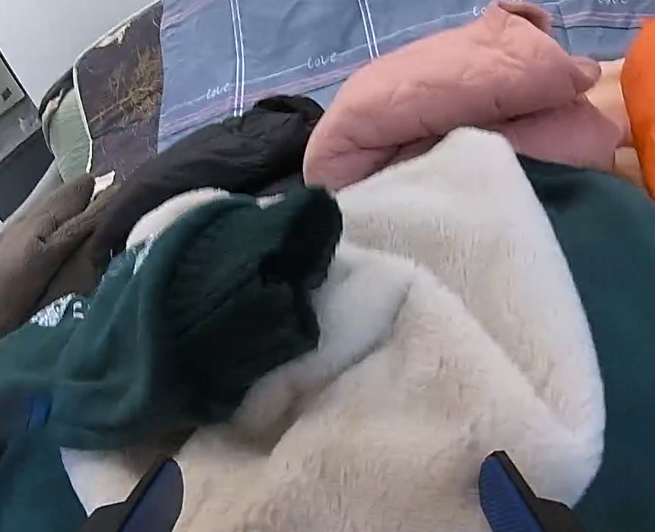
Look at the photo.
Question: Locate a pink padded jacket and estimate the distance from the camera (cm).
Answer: (x=449, y=93), 25 cm

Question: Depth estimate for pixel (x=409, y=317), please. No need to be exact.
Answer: 14 cm.

